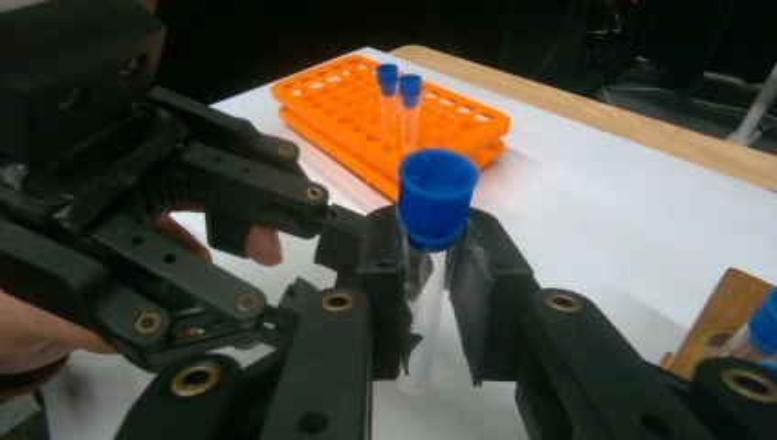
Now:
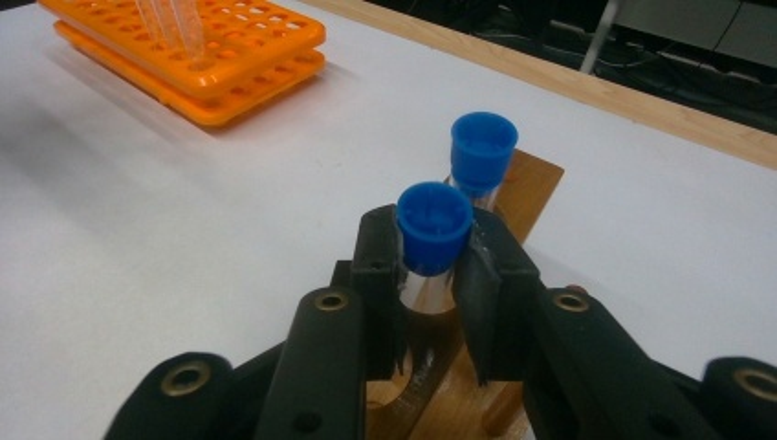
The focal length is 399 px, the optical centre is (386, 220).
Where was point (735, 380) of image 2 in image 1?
on the gripper
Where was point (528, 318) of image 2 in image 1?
on the gripper
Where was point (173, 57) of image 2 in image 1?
[383, 147]
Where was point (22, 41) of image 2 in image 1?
[253, 121]
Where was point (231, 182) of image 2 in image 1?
hidden
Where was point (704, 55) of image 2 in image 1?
out of view
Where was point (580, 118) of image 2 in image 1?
out of view
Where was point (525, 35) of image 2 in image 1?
[667, 88]
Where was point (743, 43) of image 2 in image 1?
out of view
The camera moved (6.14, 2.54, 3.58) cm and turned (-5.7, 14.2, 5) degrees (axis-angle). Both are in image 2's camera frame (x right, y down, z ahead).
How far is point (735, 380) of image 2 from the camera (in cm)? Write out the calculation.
Match in image 1: it moves with the camera, so can't triangulate
Depth ≈ 5.4 cm
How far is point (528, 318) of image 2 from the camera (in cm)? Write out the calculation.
Match in image 1: it moves with the camera, so can't triangulate
Depth ≈ 7.3 cm
